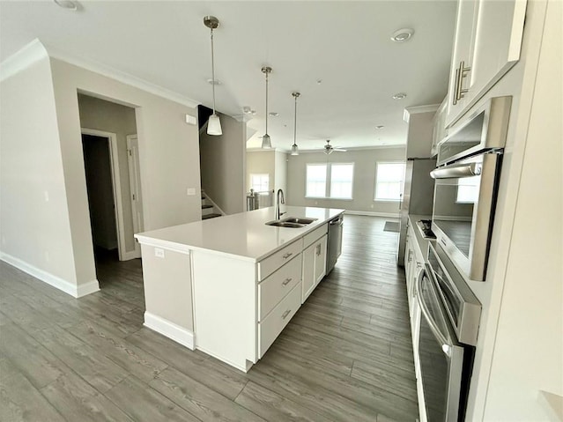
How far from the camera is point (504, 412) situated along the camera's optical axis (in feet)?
2.09

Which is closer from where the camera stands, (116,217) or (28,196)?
(28,196)

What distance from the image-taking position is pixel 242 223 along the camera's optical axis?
2.50m

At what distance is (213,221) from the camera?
2542 mm

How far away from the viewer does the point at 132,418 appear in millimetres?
1323

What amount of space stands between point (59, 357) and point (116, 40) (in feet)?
9.21

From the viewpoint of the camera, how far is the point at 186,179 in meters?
3.85

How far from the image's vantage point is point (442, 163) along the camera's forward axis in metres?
1.27

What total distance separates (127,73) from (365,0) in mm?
2828

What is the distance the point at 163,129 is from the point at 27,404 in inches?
126

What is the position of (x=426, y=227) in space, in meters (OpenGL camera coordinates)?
(1.32, -0.15, -2.08)

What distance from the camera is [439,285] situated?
3.28 feet

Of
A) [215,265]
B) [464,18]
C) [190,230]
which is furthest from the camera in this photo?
[190,230]

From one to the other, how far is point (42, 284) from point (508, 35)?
4.58 m

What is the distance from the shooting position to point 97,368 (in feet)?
5.44

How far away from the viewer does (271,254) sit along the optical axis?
1.62 m

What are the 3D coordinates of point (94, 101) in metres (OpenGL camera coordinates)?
(-2.82, 1.65, -3.45)

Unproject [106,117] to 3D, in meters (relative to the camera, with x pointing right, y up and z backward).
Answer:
(-2.78, 1.48, -3.62)

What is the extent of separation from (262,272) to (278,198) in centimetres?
136

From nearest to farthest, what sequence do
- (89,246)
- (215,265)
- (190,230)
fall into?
1. (215,265)
2. (190,230)
3. (89,246)

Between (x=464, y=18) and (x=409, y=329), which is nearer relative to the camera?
(x=464, y=18)

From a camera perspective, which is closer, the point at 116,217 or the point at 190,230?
the point at 190,230

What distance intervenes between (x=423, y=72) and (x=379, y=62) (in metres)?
0.61
